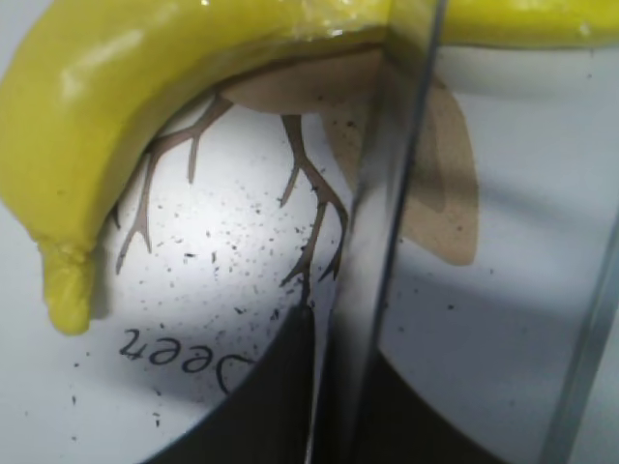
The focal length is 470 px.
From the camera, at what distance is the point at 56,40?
0.097 meters

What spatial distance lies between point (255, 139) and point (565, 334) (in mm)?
106

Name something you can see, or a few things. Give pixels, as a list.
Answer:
- blade (372,291)

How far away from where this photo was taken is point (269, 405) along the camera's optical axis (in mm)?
75

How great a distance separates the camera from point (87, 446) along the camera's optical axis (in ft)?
0.450

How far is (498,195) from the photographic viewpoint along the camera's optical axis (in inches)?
5.32

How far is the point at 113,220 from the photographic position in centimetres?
13.0

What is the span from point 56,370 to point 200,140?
0.076 meters

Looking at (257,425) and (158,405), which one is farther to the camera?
(158,405)

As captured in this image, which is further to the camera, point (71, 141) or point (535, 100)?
point (535, 100)

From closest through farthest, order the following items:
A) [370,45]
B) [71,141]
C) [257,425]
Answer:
[257,425], [71,141], [370,45]

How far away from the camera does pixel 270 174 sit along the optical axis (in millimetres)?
131

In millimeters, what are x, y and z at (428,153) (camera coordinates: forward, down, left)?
(133, -18, -32)

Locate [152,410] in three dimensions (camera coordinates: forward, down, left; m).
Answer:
(0.137, 0.055, 0.046)

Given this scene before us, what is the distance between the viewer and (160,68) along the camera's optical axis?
0.100 meters

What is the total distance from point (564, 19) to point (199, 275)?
109 mm

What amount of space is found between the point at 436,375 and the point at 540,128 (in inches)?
3.02

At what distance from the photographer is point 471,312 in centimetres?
13.8
